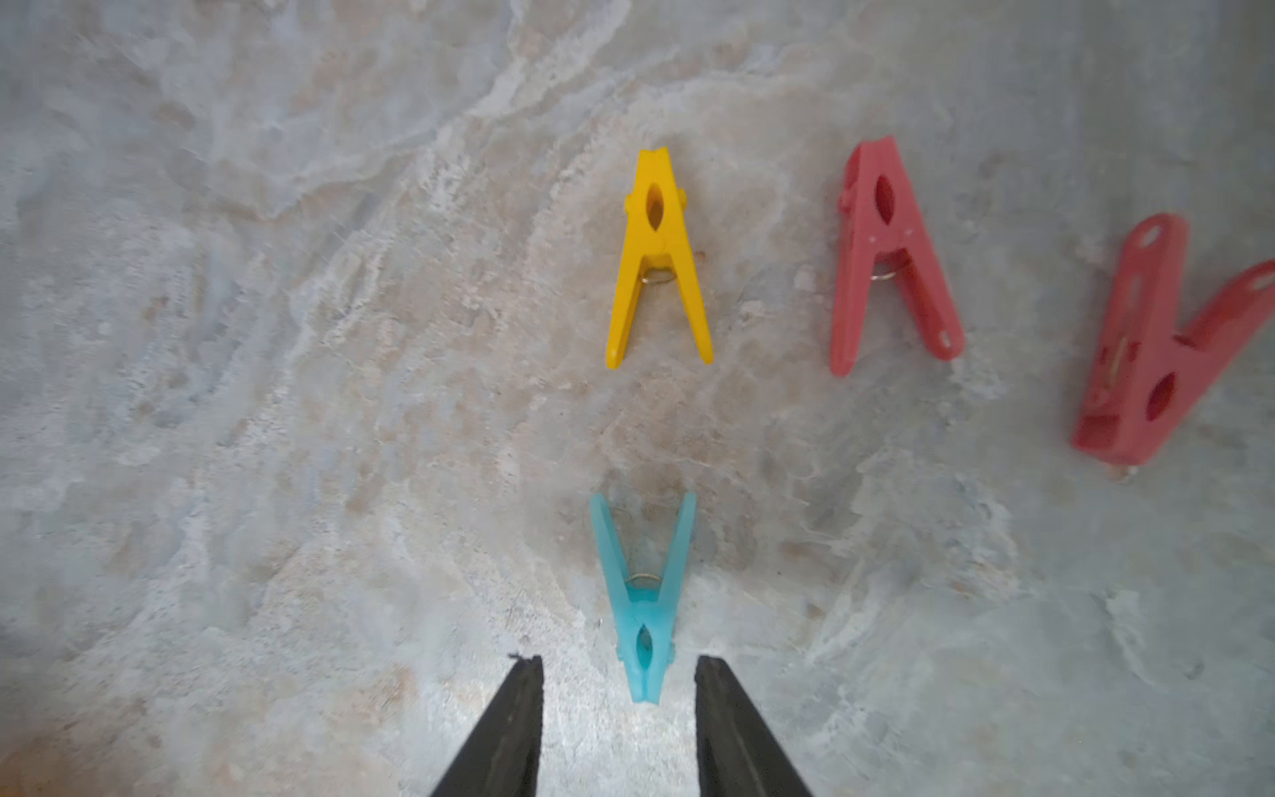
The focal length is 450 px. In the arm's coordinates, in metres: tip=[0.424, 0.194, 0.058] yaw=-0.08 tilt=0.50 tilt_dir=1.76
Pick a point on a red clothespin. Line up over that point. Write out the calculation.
Red clothespin: at (1144, 394)
Where the gripper would land: (637, 617)
Error right in the image ≈ 0.122 m
Error up in the image ≈ 0.059 m
Image right, in the arm's axes = (cos(yaw), sin(yaw)) = (cos(-0.08), sin(-0.08)) = (0.997, -0.080)
Image up, in the arm's axes = (-sin(yaw), cos(yaw)) = (0.080, 0.997)
Move = error right × image right + error up × image up = 0.122 × (0.997, -0.080) + 0.059 × (0.080, 0.997) = (0.126, 0.049) m
New position = tip + move = (0.424, 0.194) + (0.126, 0.049) = (0.550, 0.243) m
Distance to move = √(0.126² + 0.049²) = 0.135 m
Lined up before moving (within 0.02 m)? 0.135 ≥ 0.02, so no
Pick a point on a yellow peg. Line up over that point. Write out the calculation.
Yellow peg: at (657, 244)
Where the gripper would land: (637, 617)
Error right in the image ≈ 0.005 m
Error up in the image ≈ 0.097 m
Image right, in the arm's axes = (cos(yaw), sin(yaw)) = (cos(-0.08), sin(-0.08)) = (0.997, -0.080)
Image up, in the arm's axes = (-sin(yaw), cos(yaw)) = (0.080, 0.997)
Move = error right × image right + error up × image up = 0.005 × (0.997, -0.080) + 0.097 × (0.080, 0.997) = (0.013, 0.096) m
New position = tip + move = (0.424, 0.194) + (0.013, 0.096) = (0.437, 0.290) m
Distance to move = √(0.013² + 0.096²) = 0.097 m
Lined up before moving (within 0.02 m)? 0.097 ≥ 0.02, so no
